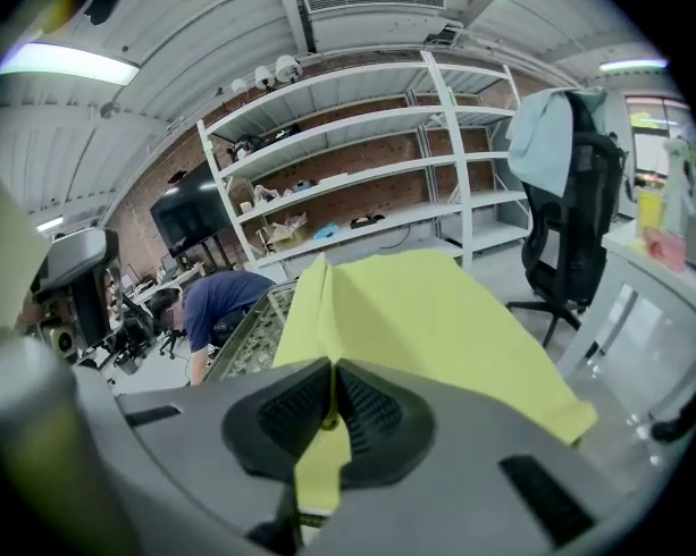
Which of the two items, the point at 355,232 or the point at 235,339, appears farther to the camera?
the point at 355,232

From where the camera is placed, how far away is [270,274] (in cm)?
205.3

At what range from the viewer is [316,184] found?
1.27m

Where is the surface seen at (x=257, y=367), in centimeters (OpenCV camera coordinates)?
(-19.7, 19.8, 32.1)

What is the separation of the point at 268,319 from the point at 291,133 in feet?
4.39

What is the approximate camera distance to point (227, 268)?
166.8 centimetres

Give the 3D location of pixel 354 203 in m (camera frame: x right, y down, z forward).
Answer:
(0.083, -0.841, 1.837)

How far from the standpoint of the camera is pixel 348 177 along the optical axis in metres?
1.16

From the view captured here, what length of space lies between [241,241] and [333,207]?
3.441 feet

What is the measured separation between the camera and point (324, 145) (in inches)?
54.67

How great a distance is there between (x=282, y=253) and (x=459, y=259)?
175.3 cm

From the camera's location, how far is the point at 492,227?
5.616ft

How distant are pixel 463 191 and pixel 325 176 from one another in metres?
1.37

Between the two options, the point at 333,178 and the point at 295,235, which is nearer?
the point at 333,178

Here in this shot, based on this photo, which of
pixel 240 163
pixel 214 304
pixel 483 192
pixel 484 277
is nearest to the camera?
pixel 214 304

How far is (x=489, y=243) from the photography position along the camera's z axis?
145.6 centimetres

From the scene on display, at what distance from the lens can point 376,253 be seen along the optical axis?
6.344 ft

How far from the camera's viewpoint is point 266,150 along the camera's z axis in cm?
101.9

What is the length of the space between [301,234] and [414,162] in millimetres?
1114

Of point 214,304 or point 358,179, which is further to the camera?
point 358,179

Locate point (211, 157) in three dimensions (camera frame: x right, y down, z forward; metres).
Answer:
(-1.102, -1.005, 0.973)

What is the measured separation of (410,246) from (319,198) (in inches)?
45.47

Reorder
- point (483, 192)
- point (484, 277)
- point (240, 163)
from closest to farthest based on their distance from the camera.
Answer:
point (240, 163) → point (484, 277) → point (483, 192)
